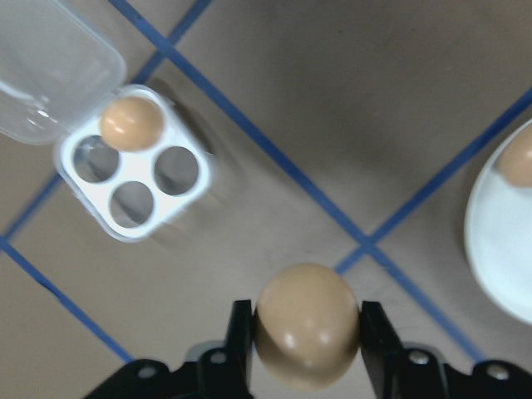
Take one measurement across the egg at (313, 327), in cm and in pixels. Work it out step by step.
True size ≈ 3.8 cm
Opposite edges: (255, 327), (358, 327)
Size in pixels = 358 - 255 = 103 px
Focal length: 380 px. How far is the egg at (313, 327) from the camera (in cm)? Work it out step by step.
Distance from the camera = focal length · true size / size in pixels = 380 · 3.8 / 103 = 14.0 cm
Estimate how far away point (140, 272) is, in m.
0.352
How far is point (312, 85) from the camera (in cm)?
31.2
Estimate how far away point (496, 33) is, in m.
0.295
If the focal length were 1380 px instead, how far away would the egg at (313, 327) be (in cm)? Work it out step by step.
Distance from the camera = focal length · true size / size in pixels = 1380 · 3.8 / 103 = 50.9 cm
